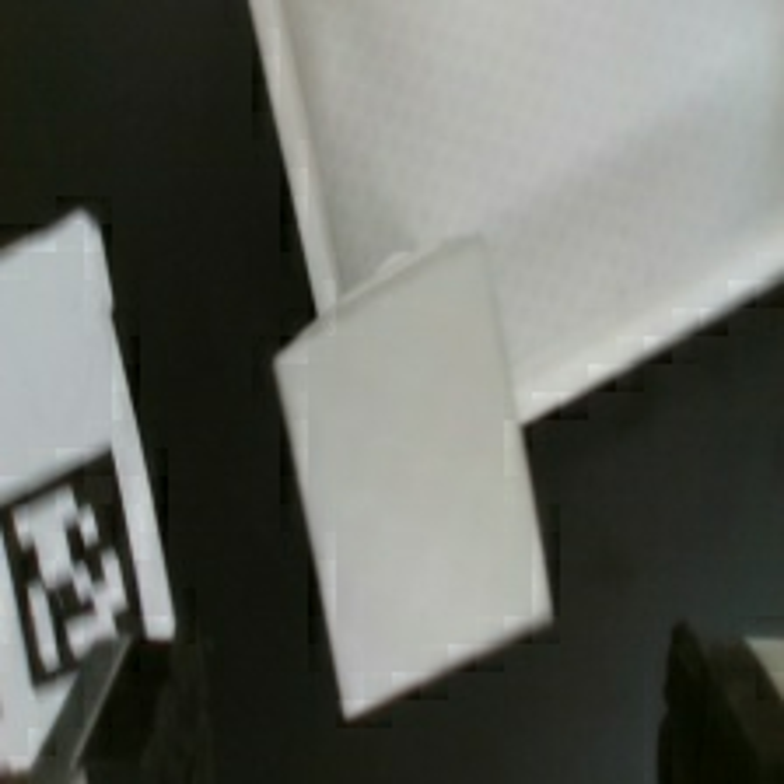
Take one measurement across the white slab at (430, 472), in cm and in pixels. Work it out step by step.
Physical span ≈ 3.1 cm
Endpoints: (303, 498), (522, 454)
Span in the image = sqrt((522 - 303)^2 + (498 - 454)^2) = 223 px
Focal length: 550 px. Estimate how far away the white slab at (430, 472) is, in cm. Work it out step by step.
Depth = focal length * physical span / span in the image = 550 * 3.1 / 223 = 7.6 cm
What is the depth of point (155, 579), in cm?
21.5
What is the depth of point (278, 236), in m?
0.20
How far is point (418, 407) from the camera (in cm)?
7.6
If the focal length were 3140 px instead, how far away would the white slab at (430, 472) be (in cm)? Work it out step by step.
Depth = focal length * physical span / span in the image = 3140 * 3.1 / 223 = 43.7 cm
